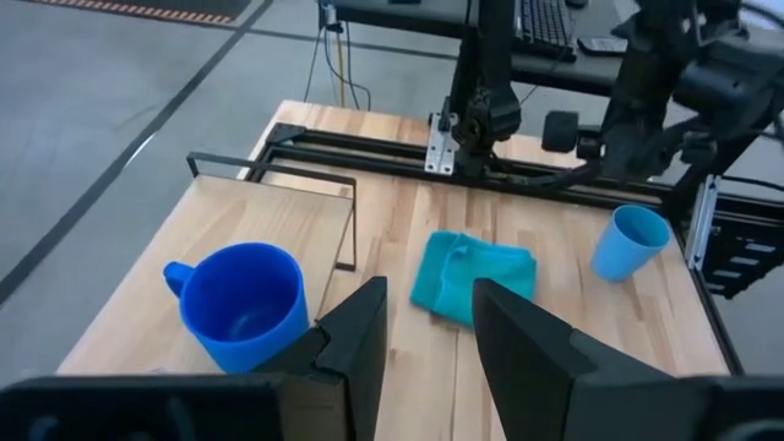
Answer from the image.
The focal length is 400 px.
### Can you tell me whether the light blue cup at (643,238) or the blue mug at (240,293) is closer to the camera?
The blue mug.

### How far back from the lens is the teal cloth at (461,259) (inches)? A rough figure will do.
23 inches.

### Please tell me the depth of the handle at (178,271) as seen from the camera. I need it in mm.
309 millimetres.

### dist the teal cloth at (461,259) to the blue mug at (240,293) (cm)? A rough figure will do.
34 centimetres.

